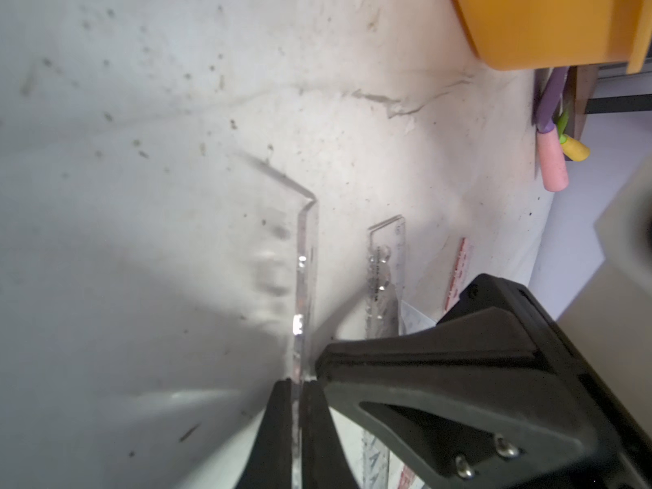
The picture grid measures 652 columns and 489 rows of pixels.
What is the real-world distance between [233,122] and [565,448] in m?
0.13

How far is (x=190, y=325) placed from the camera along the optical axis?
0.224 ft

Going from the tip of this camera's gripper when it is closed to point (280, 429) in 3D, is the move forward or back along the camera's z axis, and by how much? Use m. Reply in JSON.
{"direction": "back", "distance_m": 0.024}

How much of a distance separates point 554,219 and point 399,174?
73.3 centimetres

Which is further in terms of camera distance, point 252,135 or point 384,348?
point 384,348

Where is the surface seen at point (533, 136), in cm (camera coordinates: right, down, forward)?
(24.0, -11.9, 34.6)

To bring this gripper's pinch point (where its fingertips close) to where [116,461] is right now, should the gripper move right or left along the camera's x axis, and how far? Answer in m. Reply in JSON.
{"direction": "left", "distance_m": 0.041}

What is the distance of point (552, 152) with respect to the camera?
1.185 ft

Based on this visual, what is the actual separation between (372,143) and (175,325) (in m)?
0.09

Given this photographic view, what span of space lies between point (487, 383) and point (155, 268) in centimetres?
10.7

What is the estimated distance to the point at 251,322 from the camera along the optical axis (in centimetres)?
8.3

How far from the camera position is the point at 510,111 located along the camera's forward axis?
0.824ft

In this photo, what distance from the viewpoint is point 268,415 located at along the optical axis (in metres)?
0.08

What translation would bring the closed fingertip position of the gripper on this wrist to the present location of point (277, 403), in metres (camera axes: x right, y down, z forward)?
(-0.005, -0.005, -0.014)

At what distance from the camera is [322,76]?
0.272 ft

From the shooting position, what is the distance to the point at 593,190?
2.122 feet

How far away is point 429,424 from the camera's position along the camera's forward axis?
0.408 feet

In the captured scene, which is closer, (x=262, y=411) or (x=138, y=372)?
(x=138, y=372)

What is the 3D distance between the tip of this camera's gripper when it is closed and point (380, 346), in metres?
0.04

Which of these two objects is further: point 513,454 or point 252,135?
point 513,454

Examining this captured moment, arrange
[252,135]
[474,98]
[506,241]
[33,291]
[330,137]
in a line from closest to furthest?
[33,291] < [252,135] < [330,137] < [474,98] < [506,241]

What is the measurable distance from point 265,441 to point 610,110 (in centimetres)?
77.1

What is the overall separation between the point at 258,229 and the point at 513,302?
0.12 m

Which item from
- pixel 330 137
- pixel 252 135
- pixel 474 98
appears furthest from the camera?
pixel 474 98

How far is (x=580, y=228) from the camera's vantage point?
65.3 cm

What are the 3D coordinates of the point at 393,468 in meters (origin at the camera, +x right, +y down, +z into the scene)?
(0.051, 0.160, 0.218)

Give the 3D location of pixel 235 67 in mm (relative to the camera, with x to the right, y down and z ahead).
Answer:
(-22, -39, 63)
